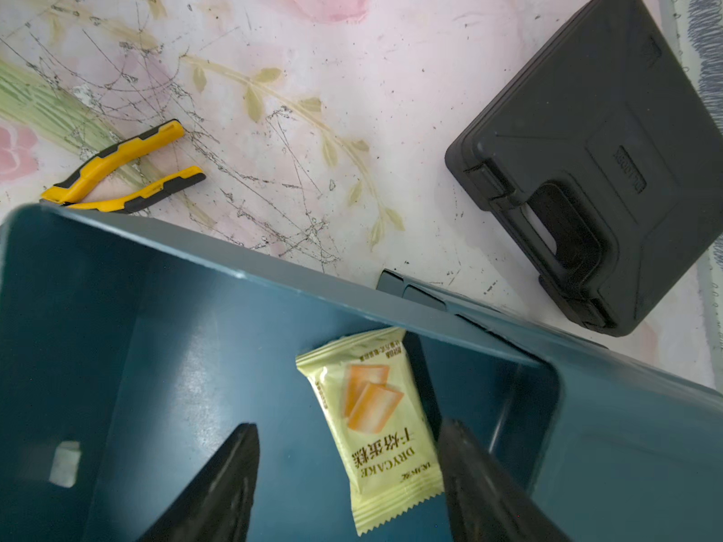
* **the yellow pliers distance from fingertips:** 29.8 cm
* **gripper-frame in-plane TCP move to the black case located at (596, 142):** 20.6 cm right, 6.2 cm up
